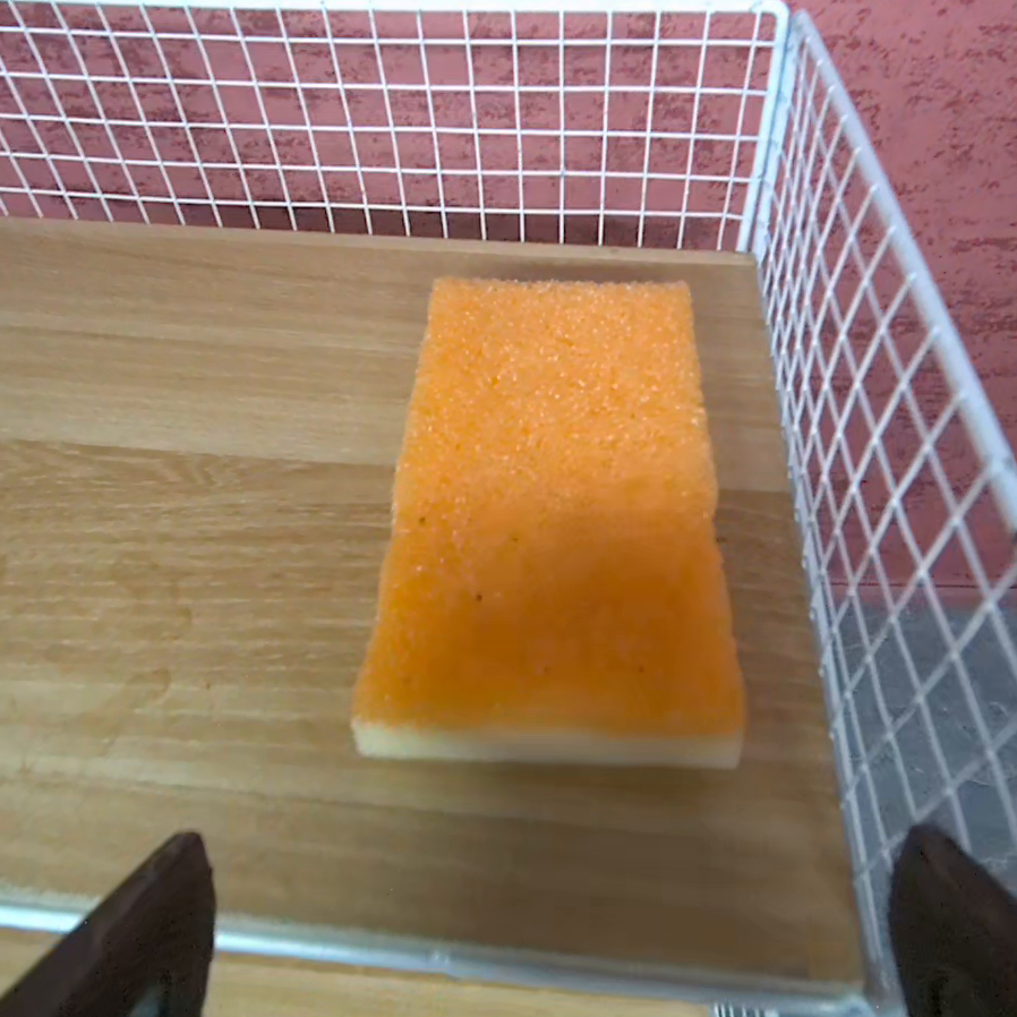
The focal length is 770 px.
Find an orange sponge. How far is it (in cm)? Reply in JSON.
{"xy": [549, 625], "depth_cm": 13.9}
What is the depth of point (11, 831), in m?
0.14
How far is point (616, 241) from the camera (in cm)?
42.4
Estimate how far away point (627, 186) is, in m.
0.40
